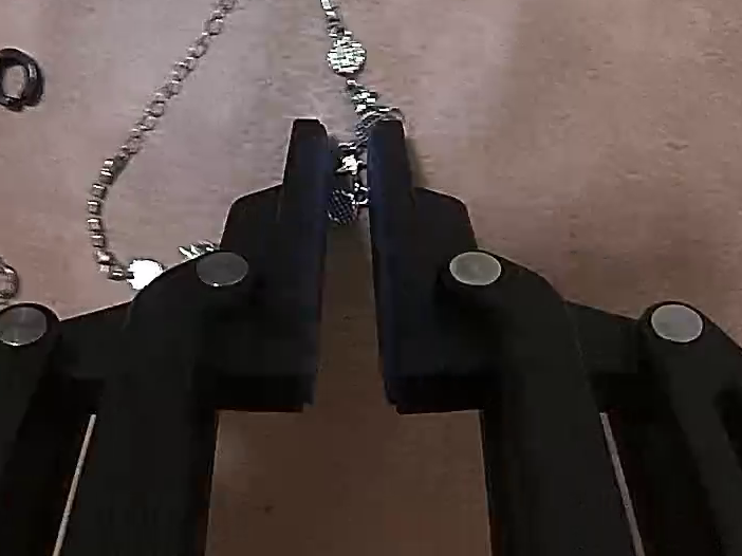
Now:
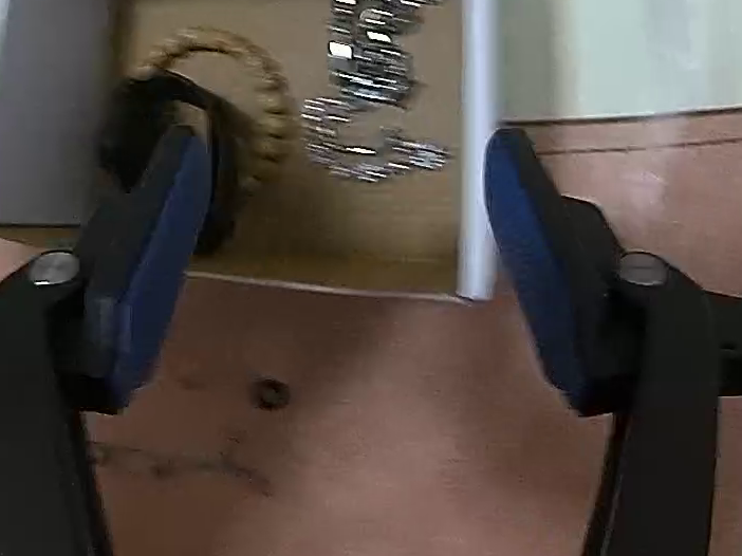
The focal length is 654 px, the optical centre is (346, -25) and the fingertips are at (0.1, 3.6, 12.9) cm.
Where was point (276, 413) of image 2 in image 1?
[25, 112]
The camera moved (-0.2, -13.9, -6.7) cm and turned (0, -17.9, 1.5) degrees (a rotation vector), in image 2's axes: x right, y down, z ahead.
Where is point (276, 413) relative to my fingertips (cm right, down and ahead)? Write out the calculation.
In image 1: (25, 112)
Lens distortion: too large to triangulate
Depth by eye: about 21.3 cm
Right of the camera: about -2.7 cm
Down from the camera: about 17.1 cm
Offset = (right, down, depth) - fingertips = (-2.7, 17.1, 21.3) - (0.1, 3.6, 12.9) = (-2.8, 13.5, 8.4) cm
Is that point where the fingertips would close? no
